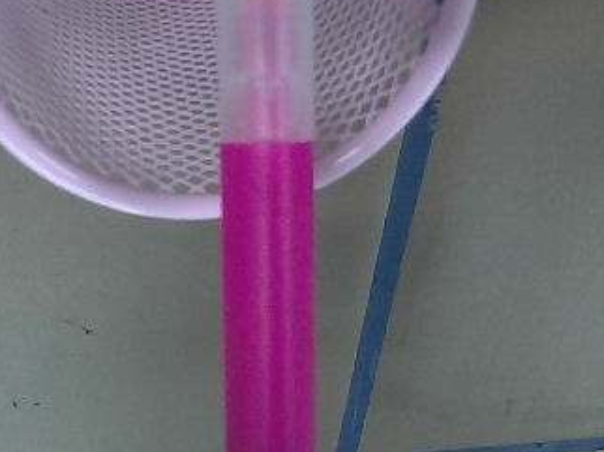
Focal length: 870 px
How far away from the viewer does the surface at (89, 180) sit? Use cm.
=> 15.7 cm.
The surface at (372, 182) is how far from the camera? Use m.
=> 0.296 m.
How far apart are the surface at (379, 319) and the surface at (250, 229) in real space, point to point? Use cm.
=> 20.6 cm.
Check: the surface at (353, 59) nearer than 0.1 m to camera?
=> Nope.
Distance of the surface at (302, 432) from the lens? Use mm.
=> 145 mm.
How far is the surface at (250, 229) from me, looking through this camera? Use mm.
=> 139 mm.
